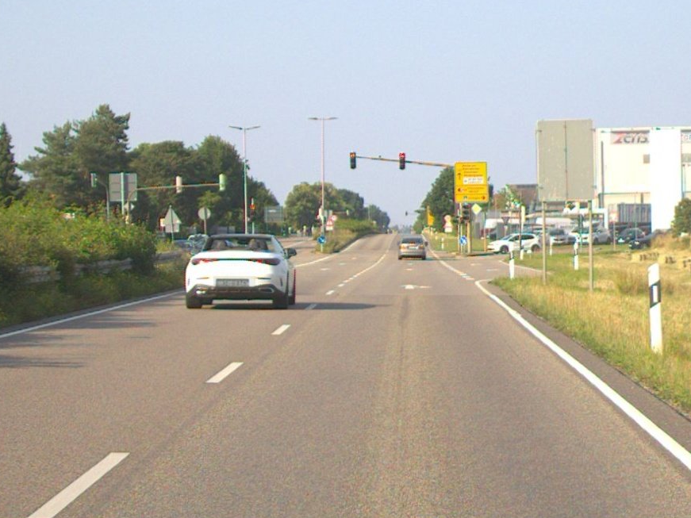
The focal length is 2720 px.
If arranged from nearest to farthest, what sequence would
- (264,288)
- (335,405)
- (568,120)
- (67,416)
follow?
1. (67,416)
2. (335,405)
3. (264,288)
4. (568,120)

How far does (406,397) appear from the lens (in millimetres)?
23561

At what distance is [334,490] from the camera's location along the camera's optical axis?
15.3 meters

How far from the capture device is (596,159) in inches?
2670

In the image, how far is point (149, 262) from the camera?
60761 mm

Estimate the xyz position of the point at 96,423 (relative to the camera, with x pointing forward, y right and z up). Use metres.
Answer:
(20.06, -1.83, -1.20)

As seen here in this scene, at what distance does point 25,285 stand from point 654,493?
2970 cm

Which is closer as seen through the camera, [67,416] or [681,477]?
[681,477]

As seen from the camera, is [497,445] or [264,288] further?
[264,288]

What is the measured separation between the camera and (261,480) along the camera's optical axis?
15.9 metres

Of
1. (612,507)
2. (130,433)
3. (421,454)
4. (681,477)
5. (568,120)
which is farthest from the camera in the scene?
(568,120)

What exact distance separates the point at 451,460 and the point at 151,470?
2.11m

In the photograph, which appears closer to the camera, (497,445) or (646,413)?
(497,445)

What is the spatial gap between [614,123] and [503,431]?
1917 inches

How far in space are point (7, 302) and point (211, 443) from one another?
21873 mm

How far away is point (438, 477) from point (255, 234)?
34718 mm

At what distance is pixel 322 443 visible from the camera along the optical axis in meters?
18.7

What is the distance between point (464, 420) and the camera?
807 inches

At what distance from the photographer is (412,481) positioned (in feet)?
52.2

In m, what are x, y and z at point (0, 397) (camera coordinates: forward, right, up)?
(23.03, -2.90, -1.16)

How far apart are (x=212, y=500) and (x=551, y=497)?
1.90 meters

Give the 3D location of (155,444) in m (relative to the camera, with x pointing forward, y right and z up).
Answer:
(18.46, -1.29, -1.25)

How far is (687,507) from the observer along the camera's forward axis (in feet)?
47.7
